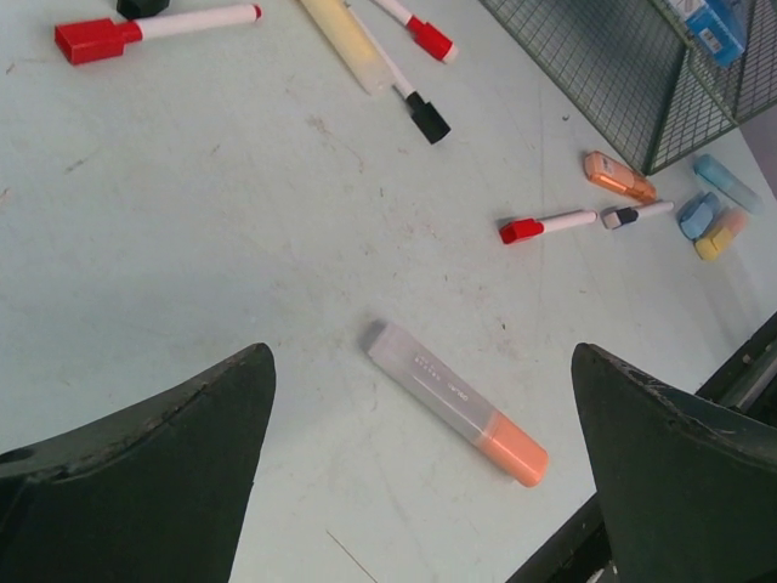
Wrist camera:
the depth at the yellow highlighter at pixel (x=710, y=245), in cm? Format: JSON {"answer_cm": 48.9}
With 9 centimeters more along my pointing direction, would I still be short of the red-capped marker at pixel (x=91, y=41)? Format: JSON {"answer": true}
Question for the scene: gripper goes 8 centimeters ahead in its facing direction — is the orange highlighter at pixel (x=398, y=355) still beyond it? Format: JSON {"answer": false}
Say whether the arm needs to shift left or right to align with the orange highlighter at pixel (x=398, y=355). Format: JSON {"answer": "left"}
